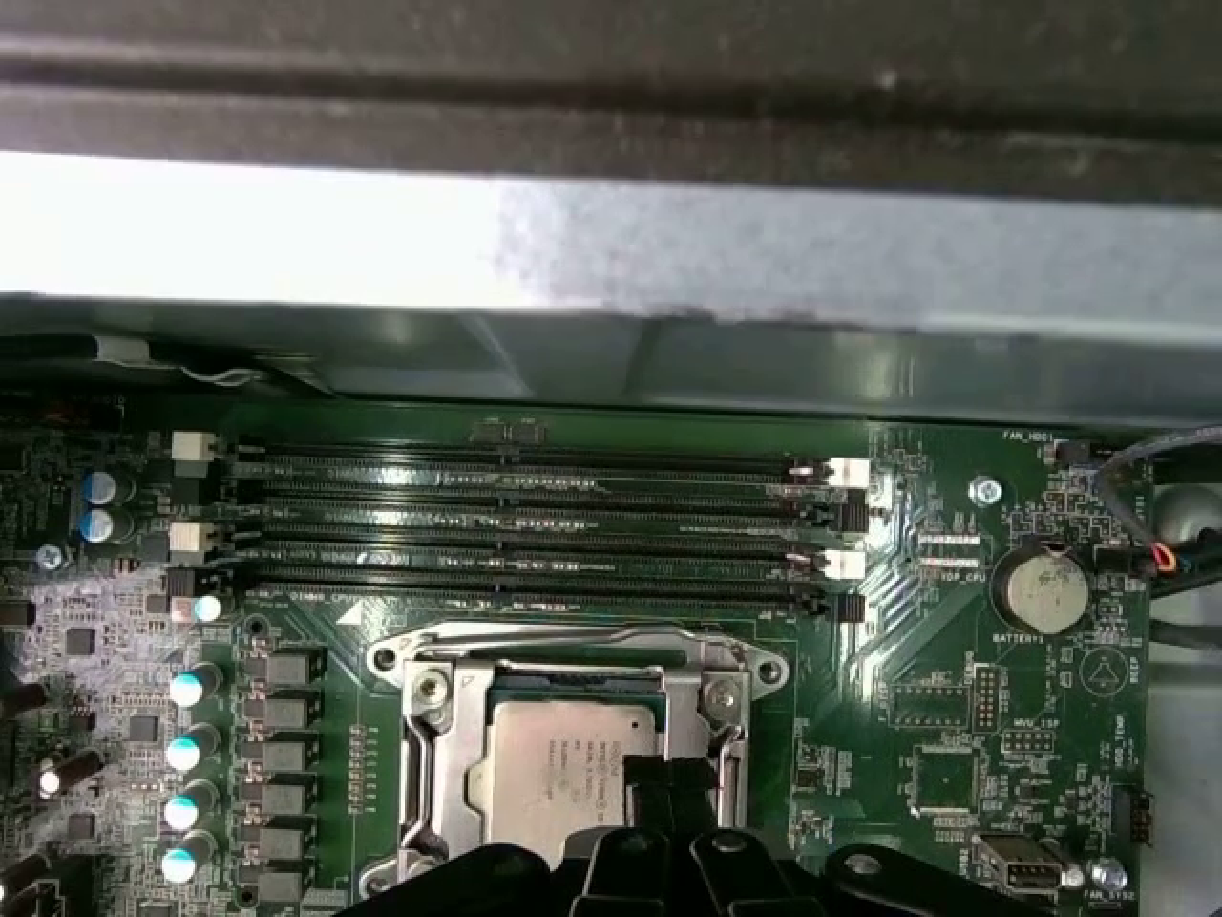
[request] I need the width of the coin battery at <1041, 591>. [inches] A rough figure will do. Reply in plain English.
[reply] 1 inch wide.
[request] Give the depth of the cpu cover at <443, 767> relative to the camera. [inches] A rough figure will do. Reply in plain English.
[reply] Estimated at 7 inches.
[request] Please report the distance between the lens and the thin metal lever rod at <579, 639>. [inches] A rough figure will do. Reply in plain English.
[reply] Roughly 7 inches from the viewpoint.
